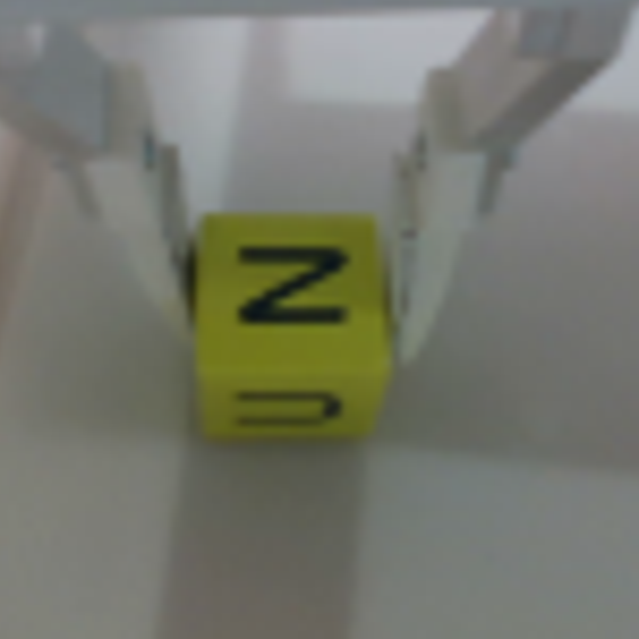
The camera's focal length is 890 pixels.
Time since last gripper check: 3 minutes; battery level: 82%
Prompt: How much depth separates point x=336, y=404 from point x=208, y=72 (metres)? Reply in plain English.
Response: 0.063 m.

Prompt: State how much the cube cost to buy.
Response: I can't tell the cube's price from the photo.

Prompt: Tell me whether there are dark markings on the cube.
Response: Yes, there are.

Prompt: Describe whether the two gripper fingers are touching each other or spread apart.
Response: The two gripper fingers are spread apart.

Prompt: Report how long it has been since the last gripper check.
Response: It has been 3 minutes since the last gripper check.

